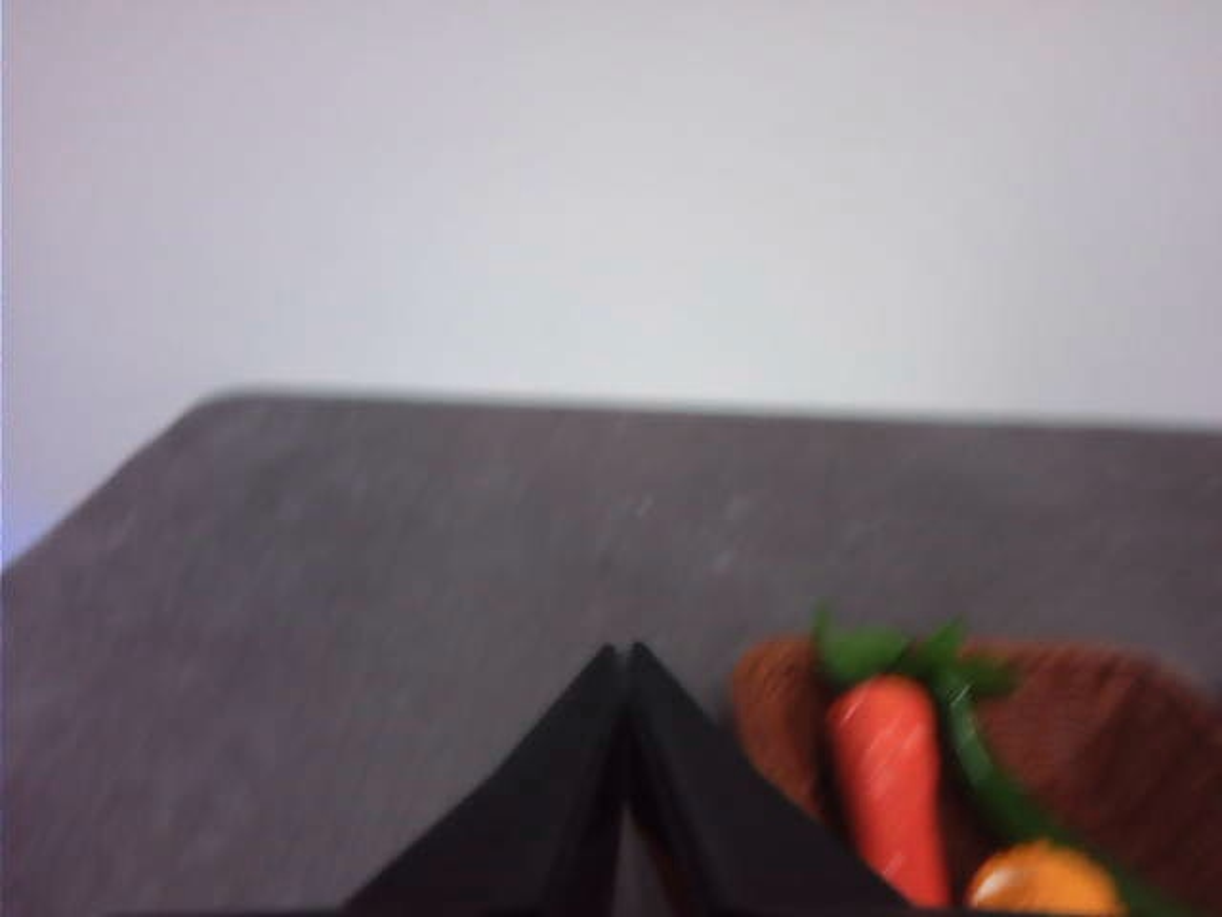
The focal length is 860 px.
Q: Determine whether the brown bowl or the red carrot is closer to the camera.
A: red carrot
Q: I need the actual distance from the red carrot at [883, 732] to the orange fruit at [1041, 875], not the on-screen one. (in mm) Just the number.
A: 67
